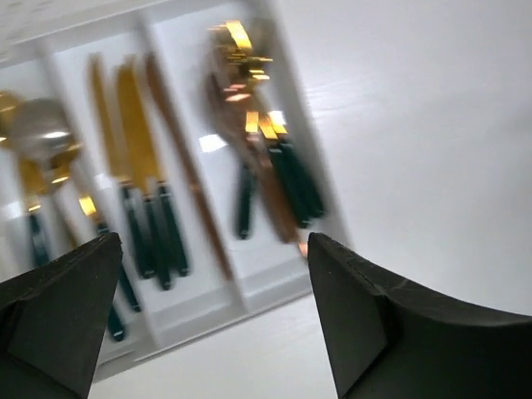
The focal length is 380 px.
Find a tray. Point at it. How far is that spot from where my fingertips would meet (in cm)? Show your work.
Where the fingertips would meet: at (211, 241), depth ≈ 14.9 cm
Tray: at (44, 65), depth ≈ 30.9 cm
Forward = object depth − fingertip depth = 30.9 − 14.9 = 16.0 cm
Right of the fingertips ≈ -14.4 cm
Down from the fingertips ≈ -12.8 cm
Distance = √(forward² + right² + down²) = √(16.0² + (-14.4)² + (-12.8)²) = 25.0 cm
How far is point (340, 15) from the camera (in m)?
0.355
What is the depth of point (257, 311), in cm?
33.8
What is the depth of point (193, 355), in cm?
35.1
